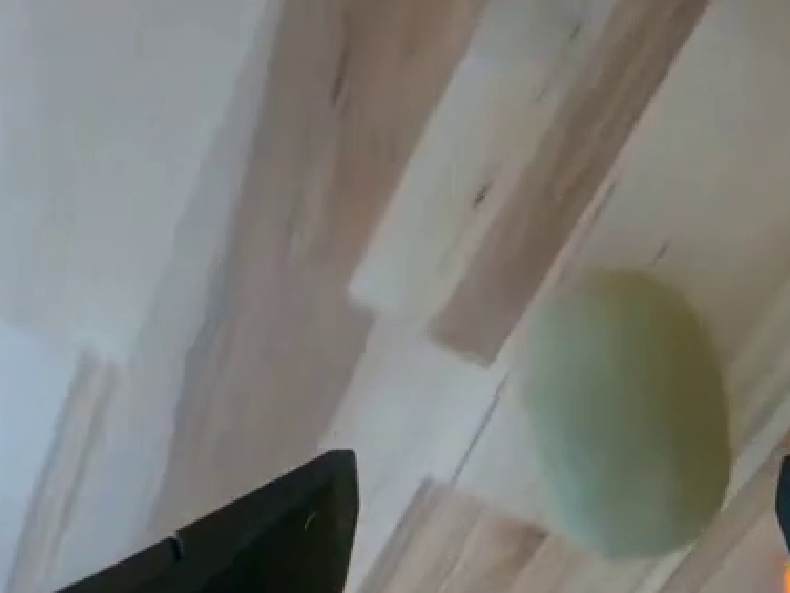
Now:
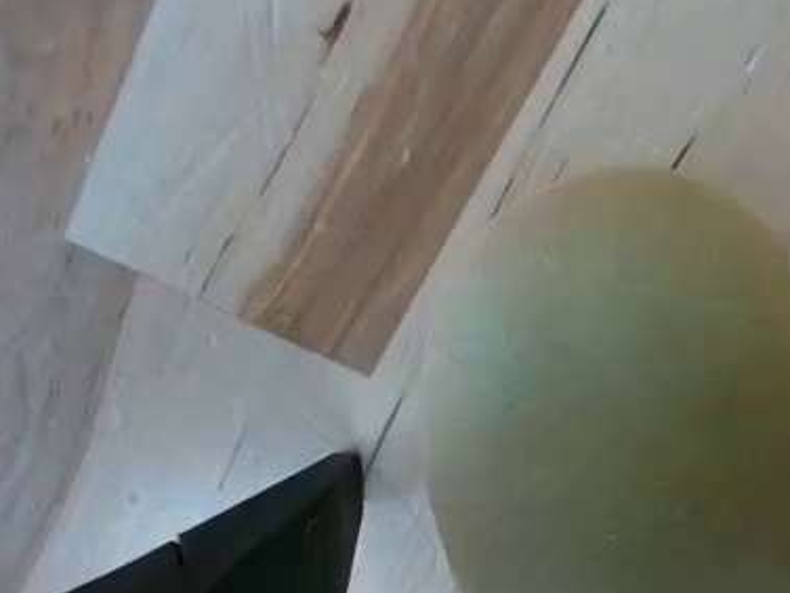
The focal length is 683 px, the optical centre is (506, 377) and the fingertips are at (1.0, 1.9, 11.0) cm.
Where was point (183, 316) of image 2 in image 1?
[396, 333]
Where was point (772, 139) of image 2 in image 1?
[711, 245]
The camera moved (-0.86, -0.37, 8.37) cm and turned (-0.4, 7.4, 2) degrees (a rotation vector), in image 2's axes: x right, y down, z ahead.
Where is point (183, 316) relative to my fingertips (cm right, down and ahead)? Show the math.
Same point in image 1: (396, 333)
Lens distortion: small
With the camera's turn undone = (396, 333) rotated by (0.4, -7.4, -2) degrees = (301, 332)
Shift in x = 301 − 183 = 118 px
Pixels from centre = 301 − 506 = -205 px
Depth = (focal length × move right − pixels from centre × move ahead) ÷ shift = (683 × (-0.86) − (-205) × 8.37) ÷ 118 = (-587.38 − (-1715.85)) ÷ 118 = 1128.47 ÷ 118 = 9.6 cm
Right of the camera = (x − centre x) × depth ÷ focal length = (183 − 506) × 9.6 ÷ 683 = -4.5 cm
Down from the camera = (y − centre y) × depth ÷ focal length = (316 − 377) × 9.6 ÷ 683 = -0.9 cm
From the fingertips = (right, down, depth) − fingertips = (-4.5, -0.9, 9.6) − (1.0, 1.9, 11.0) = (-5.5, -2.8, -1.4) cm
If I closed now, would that point be between the fingertips? no
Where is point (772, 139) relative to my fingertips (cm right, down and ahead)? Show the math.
Same point in image 1: (711, 245)
Lens distortion: small
With the camera's turn undone = (711, 245) rotated by (0.4, -7.4, -2) degrees = (614, 239)
Shift in x = 614 − 772 = -158 px
Pixels from centre = 614 − 506 = 108 px
Depth = (focal length × move right − pixels from centre × move ahead) ÷ shift = (683 × (-0.86) − 108 × 8.37) ÷ (-158) = (-587.38 − 903.96) ÷ (-158) = -1491.34 ÷ (-158) = 9.4 cm
Right of the camera = (x − centre x) × depth ÷ focal length = (772 − 506) × 9.4 ÷ 683 = 3.7 cm
Down from the camera = (y − centre y) × depth ÷ focal length = (139 − 377) × 9.4 ÷ 683 = -3.3 cm
From the fingertips = (right, down, depth) − fingertips = (3.7, -3.3, 9.4) − (1.0, 1.9, 11.0) = (2.7, -5.2, -1.6) cm
If I closed now, would that point be between the fingertips? no
